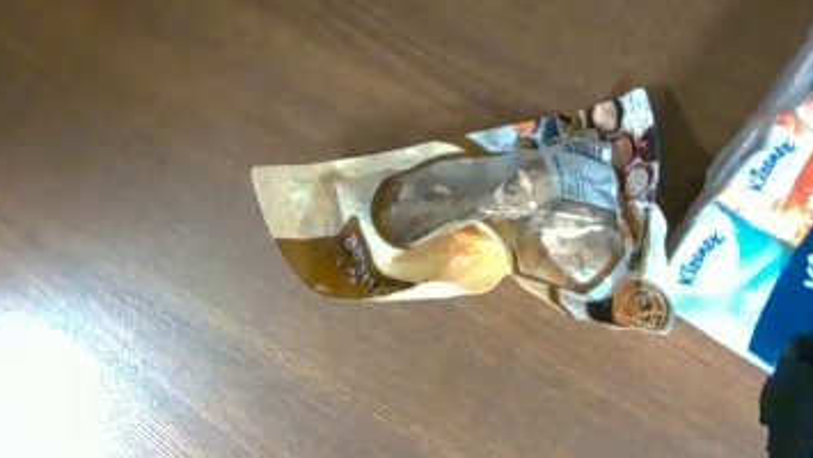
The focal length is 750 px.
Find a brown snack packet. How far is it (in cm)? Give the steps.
Position in the image: (521, 200)
Opposite edges: (304, 281), (658, 208)
Apparent size = √((658 − 304)² + (281 − 208)²) = 361 px
True size ≈ 18.1 cm
Depth = focal length × true size ÷ apparent size = 750 × 18.1 ÷ 361 = 37.6 cm
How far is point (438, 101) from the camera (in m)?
0.441
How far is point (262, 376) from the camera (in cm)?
43.1
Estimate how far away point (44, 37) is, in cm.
50.6
